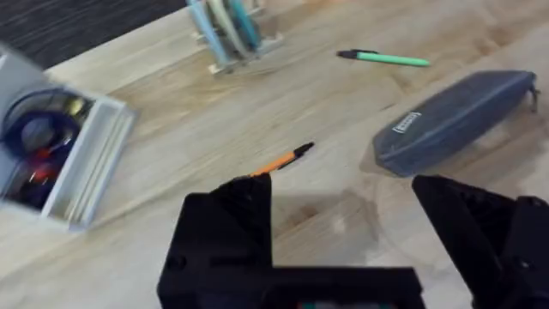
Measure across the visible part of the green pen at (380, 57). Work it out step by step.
Physical size ~ 14.6 cm
Edge pixels: (337, 52), (429, 63)
Size in pixels = sqrt((429 - 337)**2 + (63 - 52)**2) = 93 px
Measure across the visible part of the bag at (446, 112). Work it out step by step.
Physical size ~ 8.3 cm
Edge pixels: (436, 93), (465, 146)
Size in pixels = sqrt((465 - 436)**2 + (146 - 93)**2) = 60 px
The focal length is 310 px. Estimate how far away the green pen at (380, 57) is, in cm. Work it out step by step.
Depth = focal length * physical size / size in pixels = 310 * 14.6 / 93 = 48.7 cm
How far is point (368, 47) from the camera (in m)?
0.510
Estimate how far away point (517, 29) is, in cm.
51.3
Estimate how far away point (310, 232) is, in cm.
44.6
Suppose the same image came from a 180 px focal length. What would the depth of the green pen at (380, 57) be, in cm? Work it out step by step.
Depth = focal length * physical size / size in pixels = 180 * 14.6 / 93 = 28.3 cm
